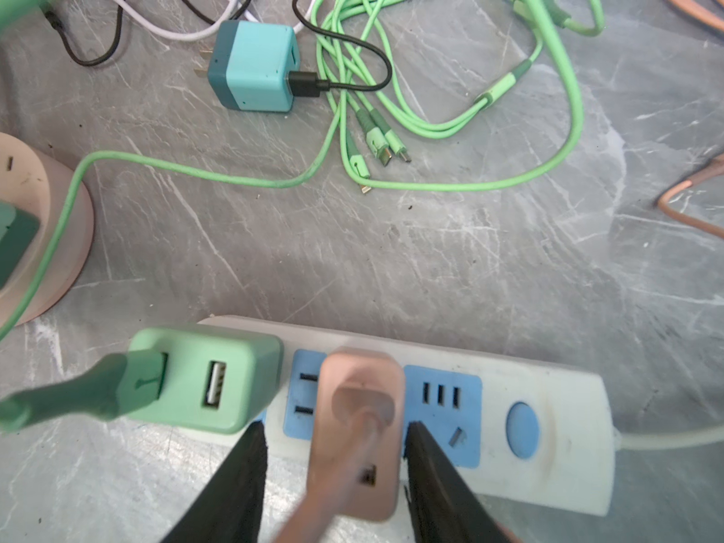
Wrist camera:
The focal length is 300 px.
what is distance of the teal charger at (x=255, y=65) to the camera
(Unit: centimeters) Just the number.
16.3
Q: distance between the green charger at (x=211, y=375) and the teal charger at (x=255, y=65)? (Unit: centimeters) Just the number.
15.7
Please report the distance between the lens and the white power strip at (x=569, y=447). (Unit: centimeters) Just the number.
13.3
What's the camera depth reading for pixel (x=403, y=121)? (Unit: centimeters) Just the number.
17.7
Determine whether pixel (x=556, y=207) is positioned farther from the camera than the green charger at (x=211, y=375). (Y/N)
Y
Estimate depth: the pink charger at (x=358, y=375). (Unit: centimeters) Just the number.
9.0
Could you estimate how far pixel (x=330, y=286) is from the camera? (Unit: centimeters) Just the number.
17.0
